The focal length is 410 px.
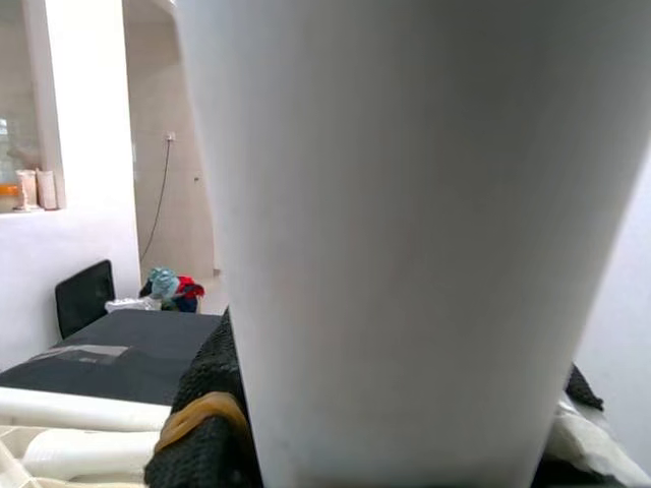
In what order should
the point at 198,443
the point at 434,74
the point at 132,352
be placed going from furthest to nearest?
1. the point at 132,352
2. the point at 198,443
3. the point at 434,74

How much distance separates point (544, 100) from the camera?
4.2 cm

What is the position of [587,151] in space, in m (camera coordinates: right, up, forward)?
(0.029, 0.010, 0.045)

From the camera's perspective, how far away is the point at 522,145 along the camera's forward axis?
0.140 feet

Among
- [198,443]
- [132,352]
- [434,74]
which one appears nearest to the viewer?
[434,74]

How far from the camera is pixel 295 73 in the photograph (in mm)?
43

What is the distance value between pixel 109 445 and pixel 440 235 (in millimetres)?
437

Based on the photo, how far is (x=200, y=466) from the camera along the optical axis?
6.0cm

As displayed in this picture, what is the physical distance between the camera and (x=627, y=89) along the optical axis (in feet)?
0.14

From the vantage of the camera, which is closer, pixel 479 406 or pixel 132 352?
pixel 479 406

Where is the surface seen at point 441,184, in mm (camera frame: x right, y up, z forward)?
(12, 6, 44)

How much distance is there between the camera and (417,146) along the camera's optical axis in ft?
0.14

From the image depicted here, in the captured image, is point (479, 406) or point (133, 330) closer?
point (479, 406)

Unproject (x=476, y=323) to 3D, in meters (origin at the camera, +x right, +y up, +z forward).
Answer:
(0.019, -0.010, 0.051)

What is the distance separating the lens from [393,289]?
5.0 cm

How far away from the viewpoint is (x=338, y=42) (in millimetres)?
41

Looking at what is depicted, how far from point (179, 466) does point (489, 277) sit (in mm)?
52

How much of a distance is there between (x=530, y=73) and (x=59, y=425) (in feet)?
1.74

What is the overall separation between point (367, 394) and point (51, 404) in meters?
0.51

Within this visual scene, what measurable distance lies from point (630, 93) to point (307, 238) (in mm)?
39

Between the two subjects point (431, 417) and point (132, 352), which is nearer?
point (431, 417)

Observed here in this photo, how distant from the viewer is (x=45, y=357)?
24.90 inches

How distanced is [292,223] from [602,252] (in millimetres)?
41
